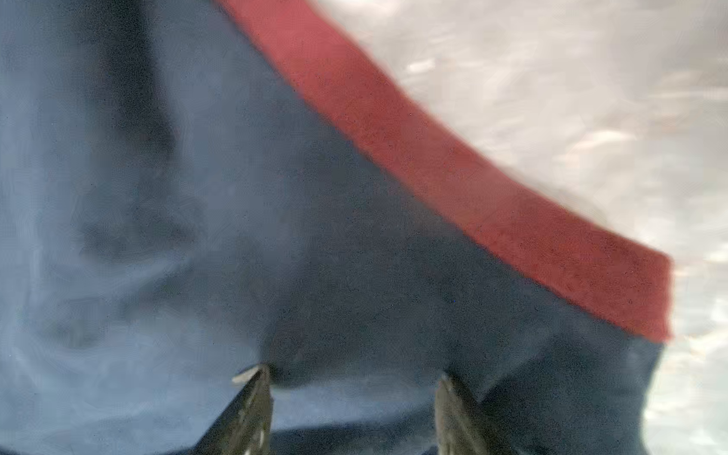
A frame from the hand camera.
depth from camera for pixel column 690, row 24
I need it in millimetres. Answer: Close to 64 mm.
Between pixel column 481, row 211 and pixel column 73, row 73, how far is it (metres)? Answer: Looks like 0.108 m.
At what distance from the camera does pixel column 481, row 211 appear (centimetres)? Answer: The camera is 8.0 cm from pixel column 481, row 211.
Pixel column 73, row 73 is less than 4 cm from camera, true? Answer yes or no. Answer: no
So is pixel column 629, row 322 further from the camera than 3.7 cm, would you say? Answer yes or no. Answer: yes
